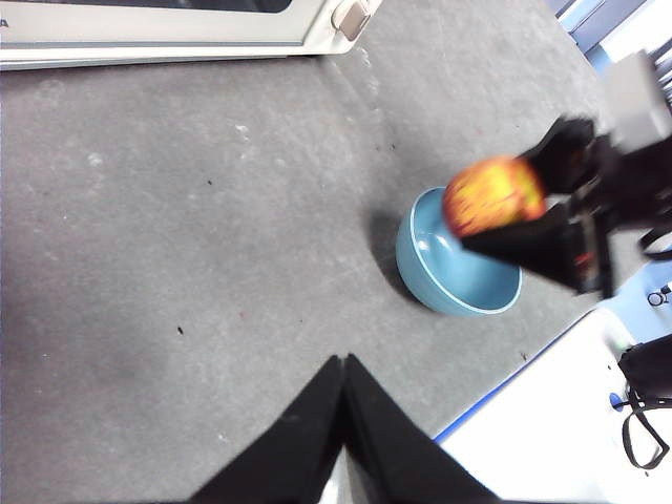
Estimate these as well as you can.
Prompt: Is the statement 'the apple at [491, 197] is to the left of the gripper, as the camera sees it' true or false?
(A) true (B) false
Response: (B)

Prompt: If this image were rotated 180 degrees, which side of the apple at [491, 197] would the gripper be on, left or right?
(A) left (B) right
Response: (B)

